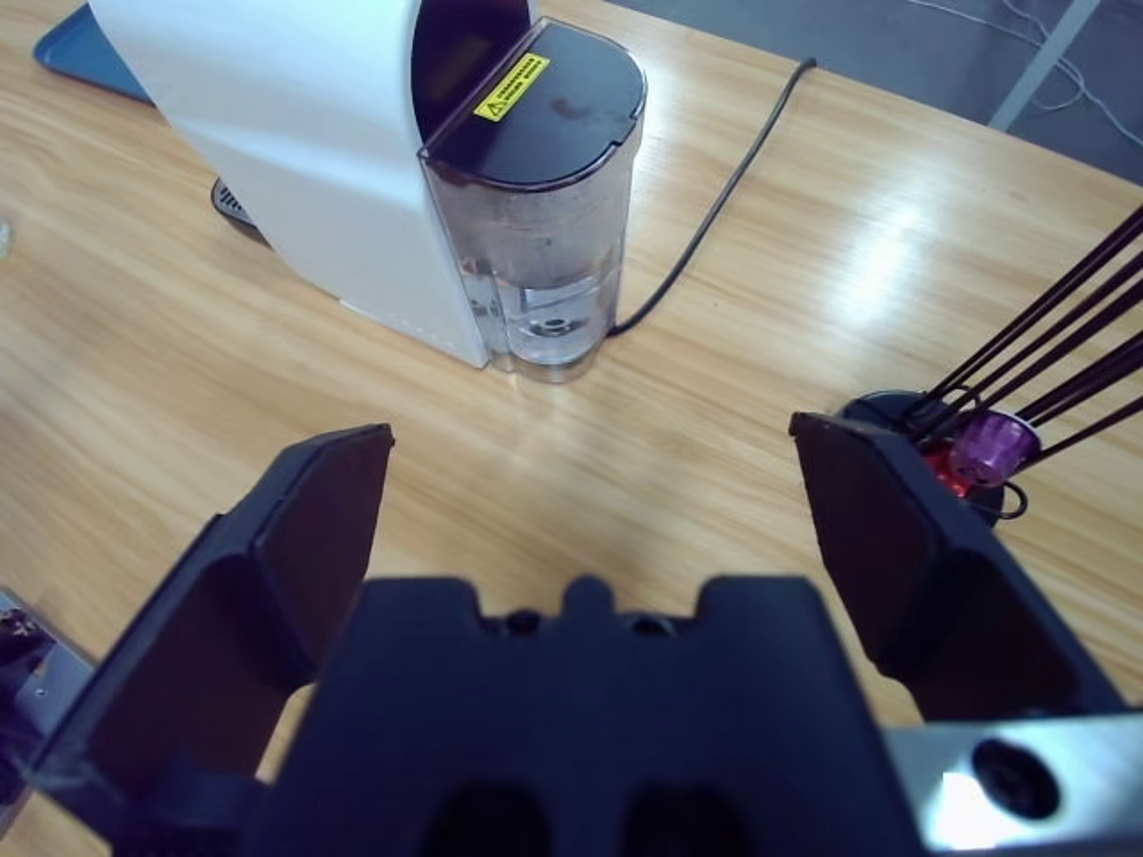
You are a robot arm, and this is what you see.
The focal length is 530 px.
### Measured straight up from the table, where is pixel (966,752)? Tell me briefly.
Its height is 267 mm.

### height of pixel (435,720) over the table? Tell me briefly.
It's 270 mm up.

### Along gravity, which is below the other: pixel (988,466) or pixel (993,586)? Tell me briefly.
It's pixel (988,466).

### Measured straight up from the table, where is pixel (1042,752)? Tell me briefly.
It's 268 mm up.

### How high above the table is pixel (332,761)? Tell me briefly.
It's 271 mm up.

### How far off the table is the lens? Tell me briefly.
It's 323 mm up.

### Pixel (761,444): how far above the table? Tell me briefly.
It's 0 mm up.

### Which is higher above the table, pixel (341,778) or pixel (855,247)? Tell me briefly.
It's pixel (341,778).

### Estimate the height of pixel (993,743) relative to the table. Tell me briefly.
Its height is 266 mm.

